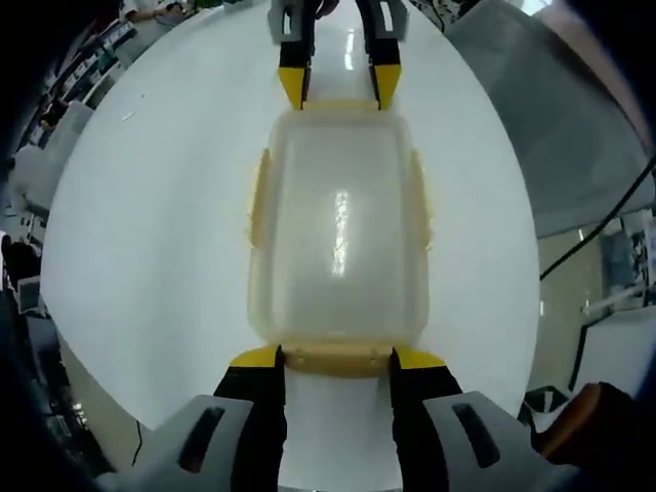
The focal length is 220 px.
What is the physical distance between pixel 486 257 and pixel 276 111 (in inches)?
8.88

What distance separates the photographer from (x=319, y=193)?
153mm

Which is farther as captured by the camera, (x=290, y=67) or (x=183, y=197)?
(x=183, y=197)

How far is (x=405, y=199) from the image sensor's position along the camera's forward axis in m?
0.15

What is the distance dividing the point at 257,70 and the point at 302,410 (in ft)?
1.17

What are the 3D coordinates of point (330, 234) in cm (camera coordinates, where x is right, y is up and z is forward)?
(-0.3, 0.8, 14.6)

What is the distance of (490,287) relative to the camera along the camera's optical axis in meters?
0.14

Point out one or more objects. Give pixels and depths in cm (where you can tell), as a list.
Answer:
- clear plastic food container (335,220)
- white round table (153,204): 15.9 cm

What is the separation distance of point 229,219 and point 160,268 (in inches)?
3.25

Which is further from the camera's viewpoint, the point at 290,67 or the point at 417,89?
the point at 417,89

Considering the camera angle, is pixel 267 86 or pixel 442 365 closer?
pixel 442 365

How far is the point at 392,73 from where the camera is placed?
12.0cm

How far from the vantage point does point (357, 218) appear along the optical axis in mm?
148

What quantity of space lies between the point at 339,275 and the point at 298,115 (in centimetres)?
14.6

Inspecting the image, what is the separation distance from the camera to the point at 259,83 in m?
0.19

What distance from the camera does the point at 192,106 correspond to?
0.19 m

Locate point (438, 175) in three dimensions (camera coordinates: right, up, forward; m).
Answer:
(0.083, 0.057, 0.155)

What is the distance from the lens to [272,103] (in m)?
0.18
